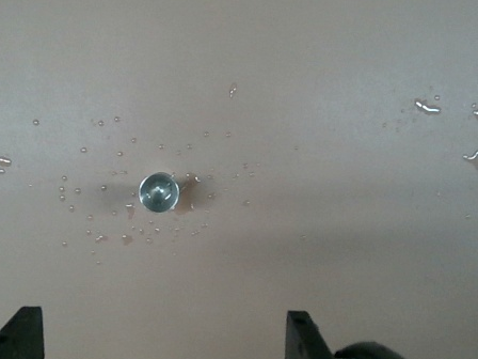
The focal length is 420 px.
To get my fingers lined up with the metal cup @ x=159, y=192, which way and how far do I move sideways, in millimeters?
36 millimeters left
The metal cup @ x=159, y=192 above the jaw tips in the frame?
yes
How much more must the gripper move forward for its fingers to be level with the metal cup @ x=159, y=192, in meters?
0.430 meters
